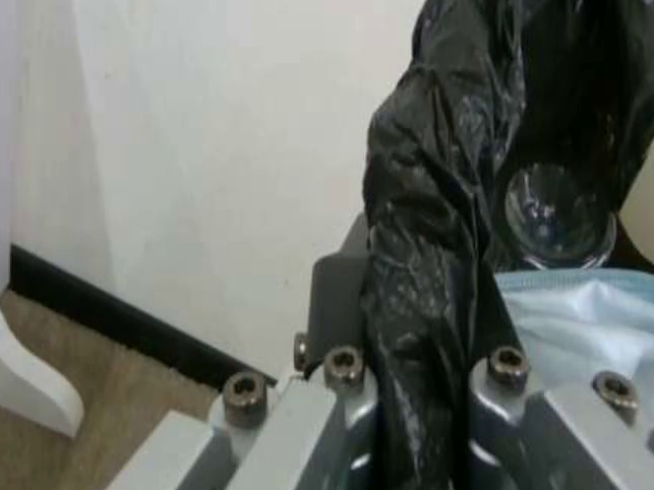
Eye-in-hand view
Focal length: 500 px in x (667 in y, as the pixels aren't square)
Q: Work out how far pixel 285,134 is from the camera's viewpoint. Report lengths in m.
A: 0.49 m
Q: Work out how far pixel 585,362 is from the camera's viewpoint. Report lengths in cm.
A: 15 cm
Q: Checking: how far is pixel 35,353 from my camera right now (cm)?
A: 59 cm
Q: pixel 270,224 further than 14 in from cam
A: Yes
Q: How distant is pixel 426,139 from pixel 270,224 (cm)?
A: 45 cm
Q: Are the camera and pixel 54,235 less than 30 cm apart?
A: No
